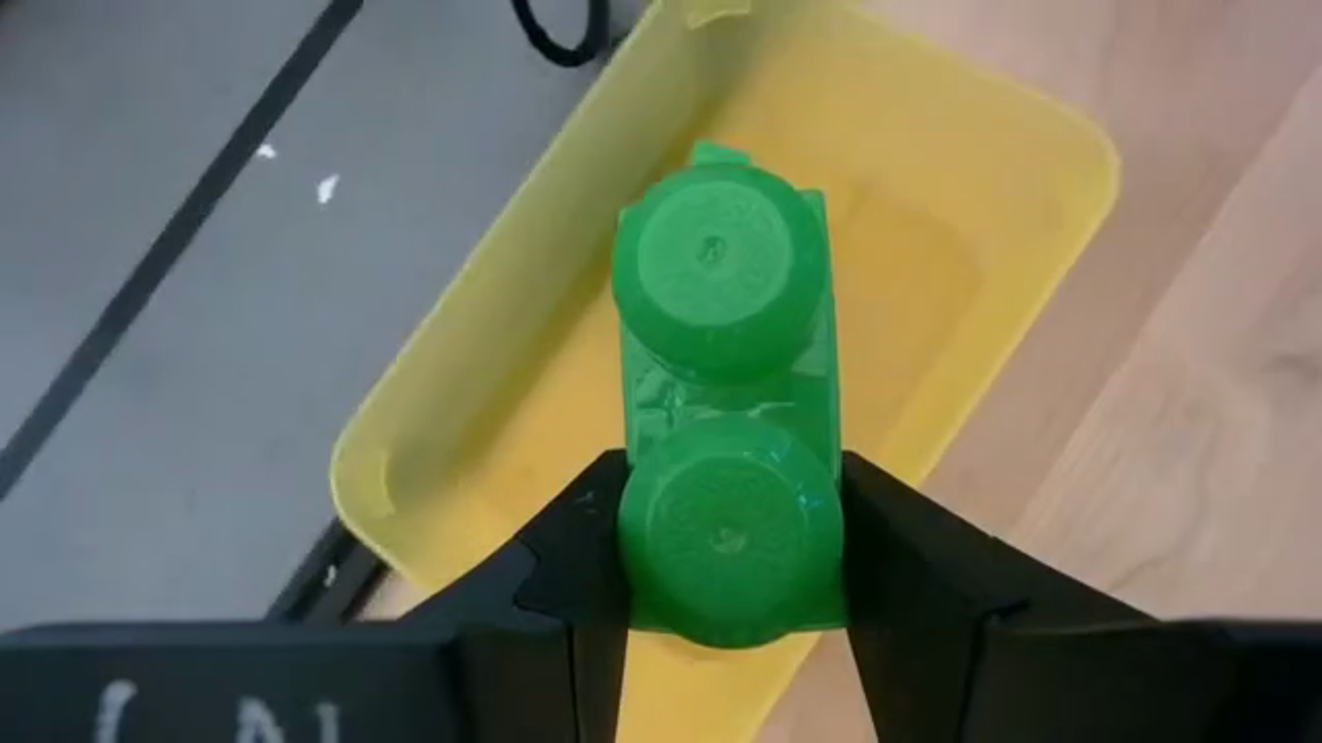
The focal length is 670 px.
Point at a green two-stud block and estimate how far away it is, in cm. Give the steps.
Location: (719, 395)
Opposite edges: (625, 397), (838, 392)
Span in pixels = sqrt((838 - 625)^2 + (397 - 392)^2) = 213 px
True span ≈ 3.0 cm
Distance = focal length * true span / span in pixels = 670 * 3.0 / 213 = 9.4 cm
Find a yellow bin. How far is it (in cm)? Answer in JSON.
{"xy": [517, 413], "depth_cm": 22.4}
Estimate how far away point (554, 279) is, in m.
0.206
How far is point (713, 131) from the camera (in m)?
0.225
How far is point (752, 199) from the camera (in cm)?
8.2
